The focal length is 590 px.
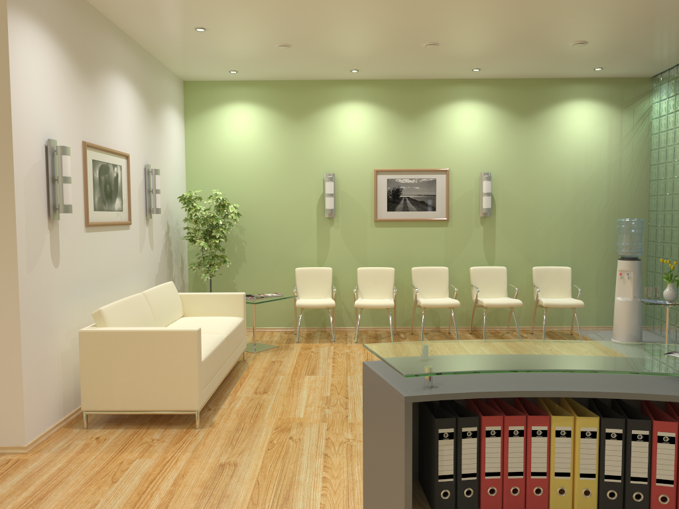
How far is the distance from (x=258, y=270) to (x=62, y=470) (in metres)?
4.48

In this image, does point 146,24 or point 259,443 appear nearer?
point 259,443

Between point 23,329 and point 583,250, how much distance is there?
6.70m

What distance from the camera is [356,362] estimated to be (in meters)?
6.25

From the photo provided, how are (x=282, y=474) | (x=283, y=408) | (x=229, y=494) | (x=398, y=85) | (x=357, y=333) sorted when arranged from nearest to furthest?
(x=229, y=494) → (x=282, y=474) → (x=283, y=408) → (x=357, y=333) → (x=398, y=85)

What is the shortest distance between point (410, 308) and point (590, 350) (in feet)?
20.1

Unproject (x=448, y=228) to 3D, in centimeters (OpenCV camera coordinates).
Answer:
(146, -34, 787)

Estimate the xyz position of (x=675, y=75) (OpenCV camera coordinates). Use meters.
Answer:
(4.08, -2.17, 7.14)

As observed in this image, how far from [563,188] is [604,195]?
554 millimetres

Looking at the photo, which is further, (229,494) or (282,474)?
(282,474)

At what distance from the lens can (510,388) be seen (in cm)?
165

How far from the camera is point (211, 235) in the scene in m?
7.38

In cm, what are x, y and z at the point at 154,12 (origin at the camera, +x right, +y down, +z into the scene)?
(-162, -212, 515)

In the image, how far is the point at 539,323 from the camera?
26.0ft

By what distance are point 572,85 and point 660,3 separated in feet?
8.99

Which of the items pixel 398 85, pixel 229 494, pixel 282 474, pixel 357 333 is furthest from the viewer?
pixel 398 85

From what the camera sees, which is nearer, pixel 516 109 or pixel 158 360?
pixel 158 360

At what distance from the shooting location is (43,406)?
13.6 ft

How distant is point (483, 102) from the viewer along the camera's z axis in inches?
305

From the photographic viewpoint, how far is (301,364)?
618cm

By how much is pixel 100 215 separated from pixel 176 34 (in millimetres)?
2002

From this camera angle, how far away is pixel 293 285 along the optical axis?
7.94 meters

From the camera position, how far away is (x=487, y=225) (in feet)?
25.8
